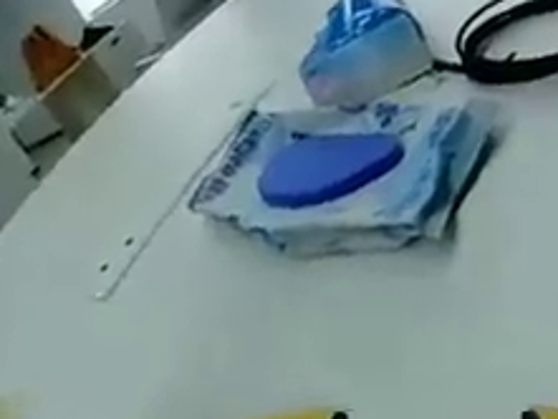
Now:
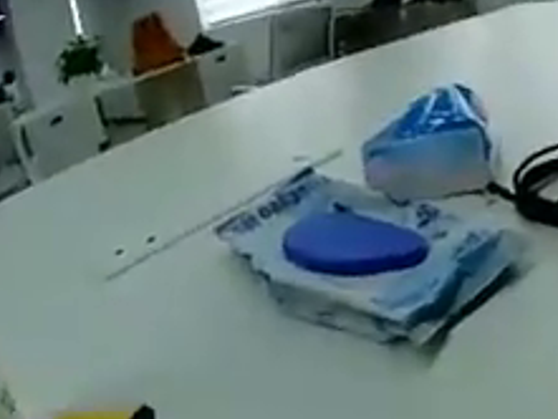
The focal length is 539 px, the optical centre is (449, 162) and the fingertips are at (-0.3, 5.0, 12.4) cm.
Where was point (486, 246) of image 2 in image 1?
[459, 122]
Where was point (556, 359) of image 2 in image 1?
out of view
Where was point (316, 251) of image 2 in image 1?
[296, 187]
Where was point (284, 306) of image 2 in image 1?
[288, 251]
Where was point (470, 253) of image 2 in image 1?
[448, 134]
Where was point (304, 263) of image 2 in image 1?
[289, 203]
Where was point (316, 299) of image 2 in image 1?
[317, 232]
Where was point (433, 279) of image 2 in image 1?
[422, 171]
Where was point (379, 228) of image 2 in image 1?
[347, 141]
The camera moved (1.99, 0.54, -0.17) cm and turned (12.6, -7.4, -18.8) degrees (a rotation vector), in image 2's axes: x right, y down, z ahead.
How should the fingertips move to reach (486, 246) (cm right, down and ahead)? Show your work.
Same point in image 1: (459, 122)
Lens distortion: small
Without the rotation = (459, 122) rotated by (-12.6, 7.4, 18.8) degrees = (522, 256)
Parallax in x = 522 - 486 = 36 px
Pixels from centre = 522 - 449 = 73 px
Depth = (focal length * move right - pixels from centre * move ahead) / parallax = (539 * 1.99 - 73 * (-0.17)) / 36 = (1072.61 - (-12.41)) / 36 = 1085.02 / 36 = 30.1 cm
Right of the camera = (x - centre x) * depth / focal length = (486 - 449) * 30.1 / 539 = 2.1 cm
Down from the camera = (y - centre y) * depth / focal length = (246 - 162) * 30.1 / 539 = 4.7 cm
Offset = (right, down, depth) - fingertips = (2.1, 4.7, 30.1) - (-0.3, 5.0, 12.4) = (2.4, -0.3, 17.7) cm
Between the fingers? no
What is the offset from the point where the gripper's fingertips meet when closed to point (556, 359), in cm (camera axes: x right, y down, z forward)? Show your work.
Same point in image 1: out of view, so can't triangulate
Depth ~ 23.5 cm
Right of the camera ~ 5.0 cm
Down from the camera ~ 9.2 cm
Offset = (right, down, depth) - fingertips = (5.0, 9.2, 23.5) - (-0.3, 5.0, 12.4) = (5.3, 4.2, 11.1) cm
Between the fingers? no
